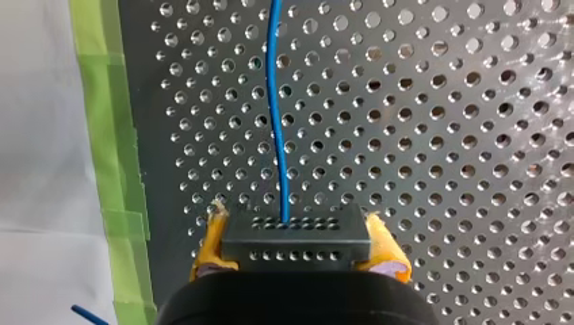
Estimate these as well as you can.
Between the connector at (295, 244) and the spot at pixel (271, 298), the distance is 3.1 cm.
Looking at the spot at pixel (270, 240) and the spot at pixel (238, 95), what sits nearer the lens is the spot at pixel (270, 240).
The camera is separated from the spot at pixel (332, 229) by 11.7 cm.
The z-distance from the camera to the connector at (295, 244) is 11.0 cm.
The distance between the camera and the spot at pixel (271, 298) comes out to 8.0 cm.
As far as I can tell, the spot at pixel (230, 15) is 27.6 cm from the camera.
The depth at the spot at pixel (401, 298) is 8.0 cm.
